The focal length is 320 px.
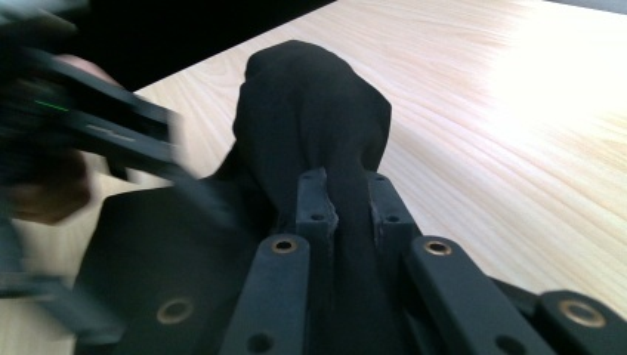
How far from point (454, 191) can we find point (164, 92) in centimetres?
37.9

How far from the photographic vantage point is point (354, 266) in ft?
0.267

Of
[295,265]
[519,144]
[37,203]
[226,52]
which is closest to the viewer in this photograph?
[295,265]

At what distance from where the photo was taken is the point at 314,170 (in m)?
0.121

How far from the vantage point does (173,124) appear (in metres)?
0.167

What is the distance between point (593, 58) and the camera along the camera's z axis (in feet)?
0.942

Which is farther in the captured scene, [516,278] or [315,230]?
[516,278]

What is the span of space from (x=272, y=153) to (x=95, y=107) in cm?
9.2

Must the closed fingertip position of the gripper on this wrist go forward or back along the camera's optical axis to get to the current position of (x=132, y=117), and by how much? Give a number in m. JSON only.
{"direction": "forward", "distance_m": 0.048}

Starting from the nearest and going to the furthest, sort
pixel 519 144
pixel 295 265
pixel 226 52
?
pixel 295 265 < pixel 519 144 < pixel 226 52

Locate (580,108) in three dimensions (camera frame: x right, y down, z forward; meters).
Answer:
(0.209, -0.054, 0.250)

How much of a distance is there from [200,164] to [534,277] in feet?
0.884

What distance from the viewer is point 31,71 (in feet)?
0.463

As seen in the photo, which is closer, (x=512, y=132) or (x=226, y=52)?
(x=512, y=132)

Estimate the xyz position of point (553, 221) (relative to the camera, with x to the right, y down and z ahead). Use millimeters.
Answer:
(146, 27, 193)

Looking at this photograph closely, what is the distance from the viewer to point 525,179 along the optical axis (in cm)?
21.6

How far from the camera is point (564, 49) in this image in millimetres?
305

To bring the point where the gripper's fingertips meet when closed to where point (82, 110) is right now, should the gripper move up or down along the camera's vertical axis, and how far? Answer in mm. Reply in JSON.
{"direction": "up", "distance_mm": 40}

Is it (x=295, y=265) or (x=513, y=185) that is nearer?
(x=295, y=265)

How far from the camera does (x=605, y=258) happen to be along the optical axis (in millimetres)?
173

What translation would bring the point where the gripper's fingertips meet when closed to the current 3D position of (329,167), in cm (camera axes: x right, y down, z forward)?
(-0.3, -1.0, 0.3)

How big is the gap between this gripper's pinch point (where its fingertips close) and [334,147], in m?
0.022

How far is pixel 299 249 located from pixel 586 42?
38.2 cm

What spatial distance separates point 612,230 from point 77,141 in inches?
11.27

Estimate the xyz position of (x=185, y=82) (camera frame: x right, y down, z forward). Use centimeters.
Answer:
(-17.2, -12.8, 43.3)

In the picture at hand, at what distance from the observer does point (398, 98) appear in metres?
0.308
